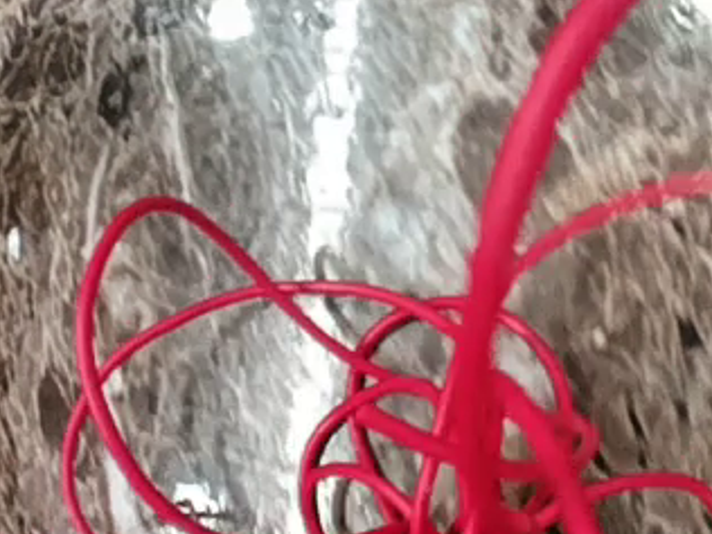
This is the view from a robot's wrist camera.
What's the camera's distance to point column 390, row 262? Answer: ~0.109 meters.
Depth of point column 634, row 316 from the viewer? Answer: ~0.098 meters.
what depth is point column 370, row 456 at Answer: ~0.107 meters.
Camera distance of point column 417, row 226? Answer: ~0.108 meters.
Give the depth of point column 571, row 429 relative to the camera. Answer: ~0.097 meters.
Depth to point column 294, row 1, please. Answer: ~0.118 meters.
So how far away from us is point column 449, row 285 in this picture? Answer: ~0.106 meters.
